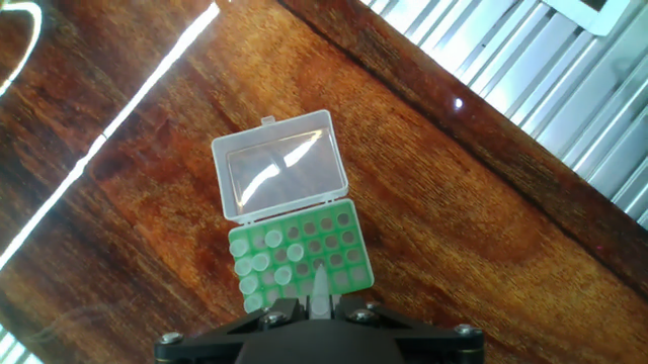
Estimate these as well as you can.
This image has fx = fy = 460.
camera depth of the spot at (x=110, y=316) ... 57.8 cm
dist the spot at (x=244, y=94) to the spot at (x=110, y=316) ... 32.6 cm
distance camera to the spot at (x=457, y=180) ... 56.2 cm
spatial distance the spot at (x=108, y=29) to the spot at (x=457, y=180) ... 47.8 cm
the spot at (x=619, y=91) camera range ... 55.9 cm
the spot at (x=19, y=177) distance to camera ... 58.8 cm
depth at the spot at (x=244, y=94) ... 57.6 cm
